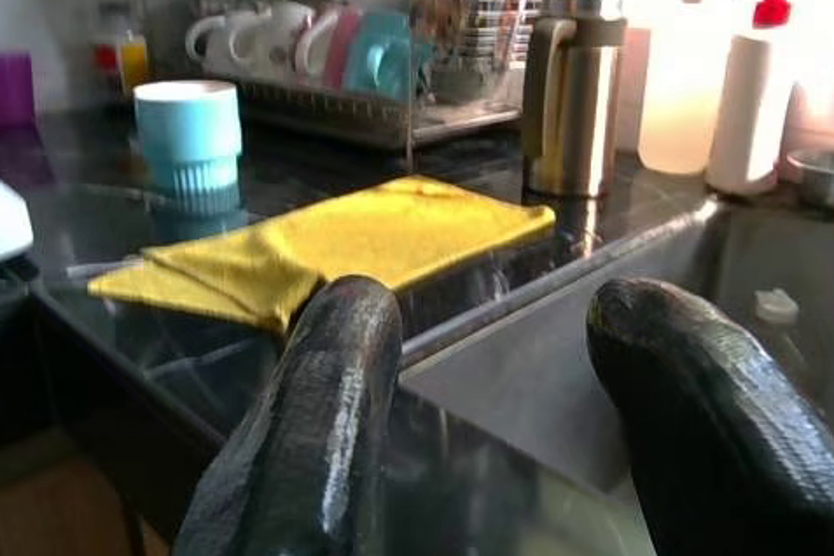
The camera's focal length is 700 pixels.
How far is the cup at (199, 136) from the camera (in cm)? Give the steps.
True size ≈ 7.7 cm
Edge pixels: (140, 144), (241, 132)
Apparent size = sqrt((241 - 140)^2 + (144 - 132)^2) = 102 px
Depth = focal length * true size / apparent size = 700 * 7.7 / 102 = 52.8 cm
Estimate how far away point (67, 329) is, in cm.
34.5
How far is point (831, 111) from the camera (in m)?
0.558
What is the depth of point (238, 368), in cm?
30.3
